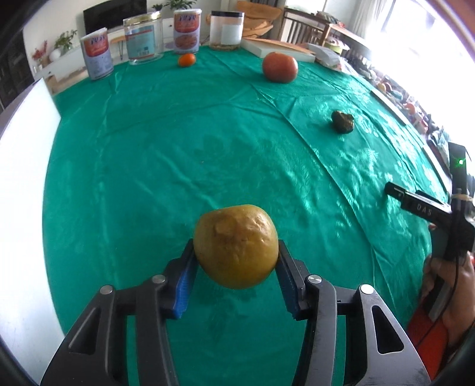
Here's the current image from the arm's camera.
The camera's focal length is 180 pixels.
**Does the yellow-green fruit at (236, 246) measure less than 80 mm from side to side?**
yes

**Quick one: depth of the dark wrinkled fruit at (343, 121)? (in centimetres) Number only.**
22.4

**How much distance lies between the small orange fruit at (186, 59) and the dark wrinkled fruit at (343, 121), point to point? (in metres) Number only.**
0.301

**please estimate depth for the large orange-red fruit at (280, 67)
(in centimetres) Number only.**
25.3

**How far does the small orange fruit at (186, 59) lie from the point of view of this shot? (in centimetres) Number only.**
27.2

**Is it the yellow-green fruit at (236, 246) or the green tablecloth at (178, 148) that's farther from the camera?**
green tablecloth

